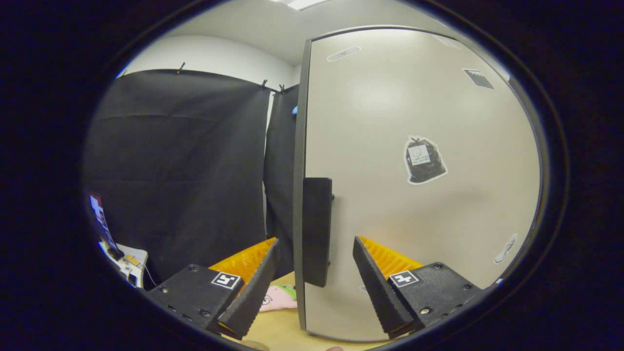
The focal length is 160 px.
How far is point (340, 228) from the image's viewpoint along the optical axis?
6.38 inches

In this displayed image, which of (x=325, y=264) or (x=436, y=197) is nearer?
(x=436, y=197)

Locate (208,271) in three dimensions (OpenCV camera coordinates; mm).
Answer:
(-65, 65, 62)

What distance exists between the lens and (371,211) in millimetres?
145

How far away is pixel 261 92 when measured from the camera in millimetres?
732

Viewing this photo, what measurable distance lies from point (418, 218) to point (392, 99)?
143 mm

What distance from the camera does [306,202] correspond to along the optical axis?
0.501 ft

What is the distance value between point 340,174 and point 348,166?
0.013m

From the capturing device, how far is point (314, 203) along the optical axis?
0.485 ft

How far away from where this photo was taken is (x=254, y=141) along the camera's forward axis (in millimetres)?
703

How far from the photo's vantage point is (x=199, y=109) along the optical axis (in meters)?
0.478

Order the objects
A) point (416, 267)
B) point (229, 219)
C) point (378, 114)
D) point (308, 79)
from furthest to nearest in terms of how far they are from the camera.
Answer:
point (229, 219), point (308, 79), point (378, 114), point (416, 267)

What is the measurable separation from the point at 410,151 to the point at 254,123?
0.757 metres

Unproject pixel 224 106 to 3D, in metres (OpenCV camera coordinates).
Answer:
(-0.424, -0.397, 0.578)

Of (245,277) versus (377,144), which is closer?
(245,277)

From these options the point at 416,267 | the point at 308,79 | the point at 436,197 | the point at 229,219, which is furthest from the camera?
the point at 229,219

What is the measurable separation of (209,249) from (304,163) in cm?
62.2

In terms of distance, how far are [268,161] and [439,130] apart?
3.048ft

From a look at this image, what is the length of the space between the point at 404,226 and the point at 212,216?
63.6 cm

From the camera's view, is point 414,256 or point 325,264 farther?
point 325,264

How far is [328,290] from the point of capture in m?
0.162

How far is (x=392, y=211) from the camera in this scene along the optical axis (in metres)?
0.133

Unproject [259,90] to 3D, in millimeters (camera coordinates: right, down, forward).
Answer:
(-311, -579, 725)
